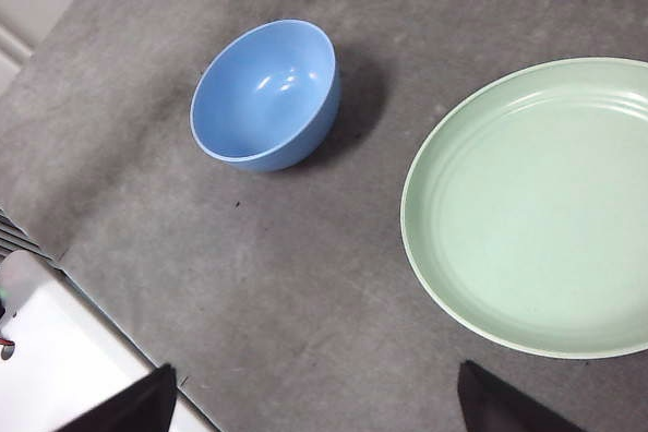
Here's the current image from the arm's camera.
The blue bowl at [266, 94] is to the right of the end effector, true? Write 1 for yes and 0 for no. 0
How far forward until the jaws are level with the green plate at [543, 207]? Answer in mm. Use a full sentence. The gripper's remaining advance to be level with the green plate at [543, 207] is 210 mm.
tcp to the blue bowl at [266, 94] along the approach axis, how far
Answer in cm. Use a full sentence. The axial distance from the jaws to the blue bowl at [266, 94] is 38.2 cm.
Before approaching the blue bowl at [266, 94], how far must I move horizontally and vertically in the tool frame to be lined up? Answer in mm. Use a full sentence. The in-plane displacement from the gripper axis to the blue bowl at [266, 94] amounts to 48 mm left and 50 mm up.
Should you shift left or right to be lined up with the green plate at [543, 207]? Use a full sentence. In this image, the green plate at [543, 207] sits on the gripper's right.
